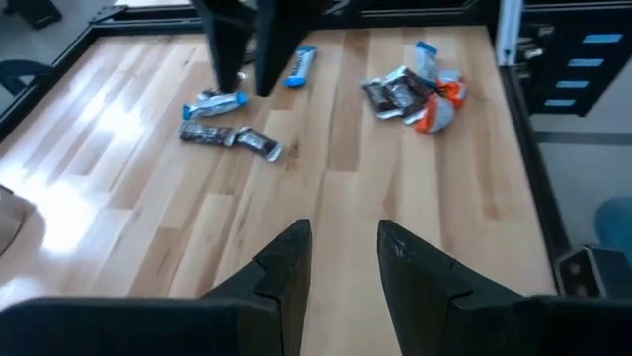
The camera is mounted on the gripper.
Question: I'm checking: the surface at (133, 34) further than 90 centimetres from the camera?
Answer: no

